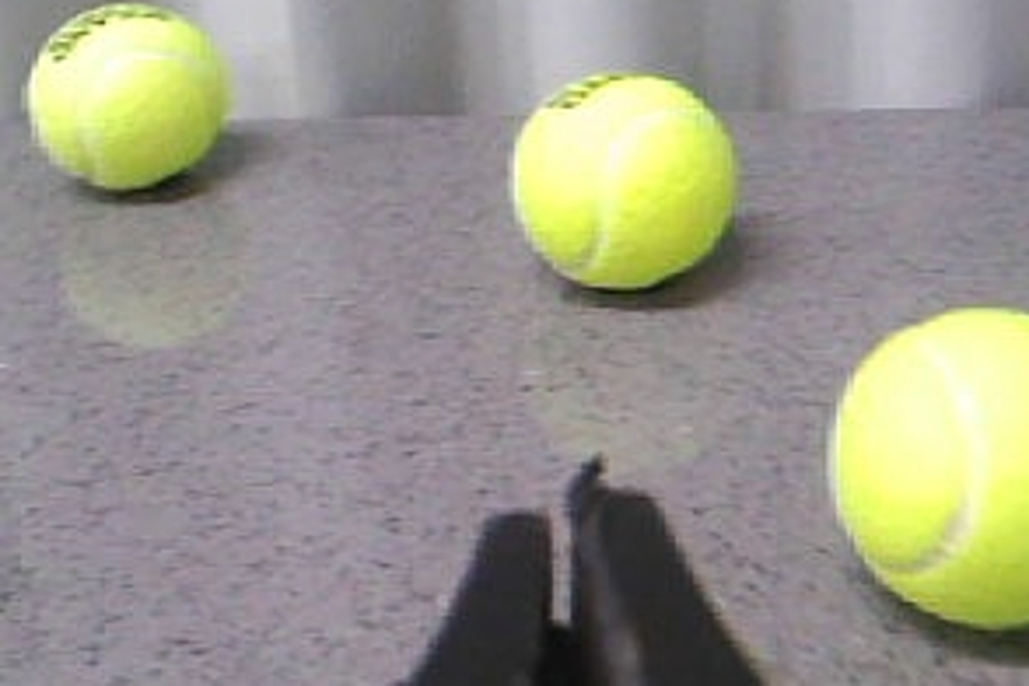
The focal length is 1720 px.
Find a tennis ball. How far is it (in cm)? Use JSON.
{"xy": [992, 460], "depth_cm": 34.4}
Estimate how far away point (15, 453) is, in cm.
46.3
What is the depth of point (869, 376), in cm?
37.1
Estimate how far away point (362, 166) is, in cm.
63.7
